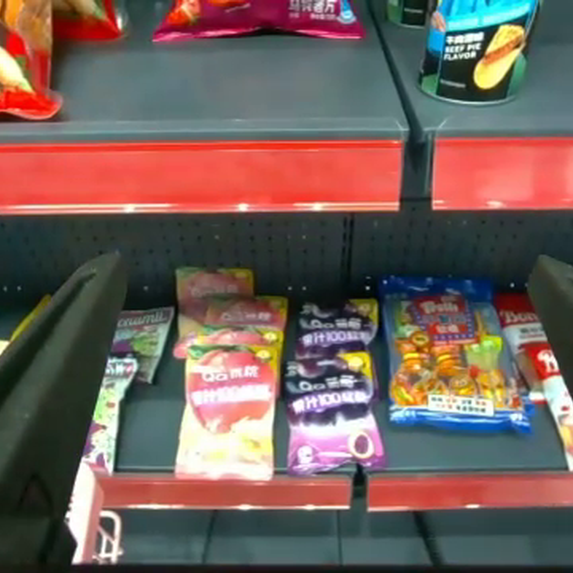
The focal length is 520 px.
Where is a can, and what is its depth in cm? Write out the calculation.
Position in the image: (478, 29)
Opposite edges: (425, 51), (527, 51)
Apparent size = 527 - 425 = 102 px
Actual size ≈ 5.9 cm
Distance = focal length * actual size / apparent size = 520 * 5.9 / 102 = 30.1 cm
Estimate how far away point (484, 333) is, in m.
0.681
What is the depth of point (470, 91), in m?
0.315
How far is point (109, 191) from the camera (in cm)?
30.1
